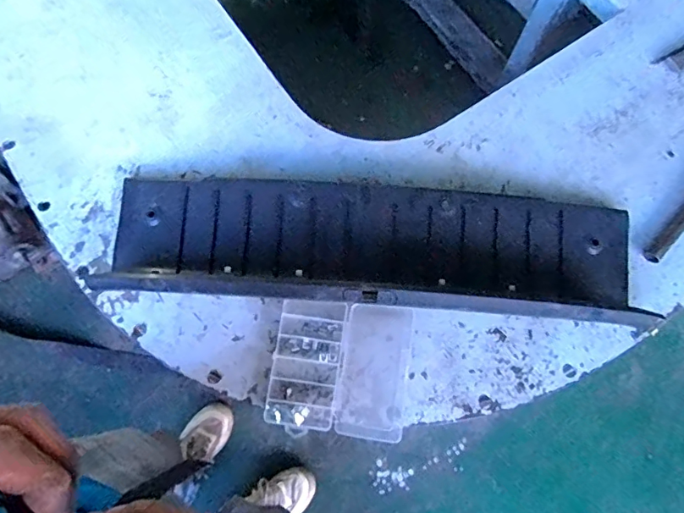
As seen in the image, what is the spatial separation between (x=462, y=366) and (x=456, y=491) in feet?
2.02

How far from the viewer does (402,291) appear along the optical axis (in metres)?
0.70

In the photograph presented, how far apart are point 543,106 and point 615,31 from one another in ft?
0.80

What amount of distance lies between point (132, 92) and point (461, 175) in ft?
2.11

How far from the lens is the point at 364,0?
1.68 m

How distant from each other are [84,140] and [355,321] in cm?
61.1

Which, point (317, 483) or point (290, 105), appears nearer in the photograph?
point (290, 105)

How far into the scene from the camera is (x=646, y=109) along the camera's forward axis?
3.072 feet

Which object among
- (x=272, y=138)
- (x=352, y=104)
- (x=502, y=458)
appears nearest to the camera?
(x=272, y=138)

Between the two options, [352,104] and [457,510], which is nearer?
[457,510]

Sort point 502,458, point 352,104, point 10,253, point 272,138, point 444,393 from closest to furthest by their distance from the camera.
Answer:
point 444,393 → point 272,138 → point 10,253 → point 502,458 → point 352,104

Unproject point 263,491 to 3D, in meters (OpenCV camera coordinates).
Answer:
(-0.190, 0.569, 1.154)

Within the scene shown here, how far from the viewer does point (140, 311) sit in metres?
0.79

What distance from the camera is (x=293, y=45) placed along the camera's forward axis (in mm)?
1750

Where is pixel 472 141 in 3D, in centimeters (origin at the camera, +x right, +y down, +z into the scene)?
(24.7, -21.6, 89.7)

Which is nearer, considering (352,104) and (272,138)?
(272,138)

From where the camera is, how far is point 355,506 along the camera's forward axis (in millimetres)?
1193

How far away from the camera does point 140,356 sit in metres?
1.28

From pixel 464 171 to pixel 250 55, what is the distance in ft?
1.55

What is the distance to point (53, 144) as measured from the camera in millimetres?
889

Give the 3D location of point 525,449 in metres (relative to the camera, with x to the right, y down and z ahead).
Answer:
(0.468, 0.492, 1.216)

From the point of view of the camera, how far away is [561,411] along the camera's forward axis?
1.25 m

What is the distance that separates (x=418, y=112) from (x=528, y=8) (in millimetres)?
514
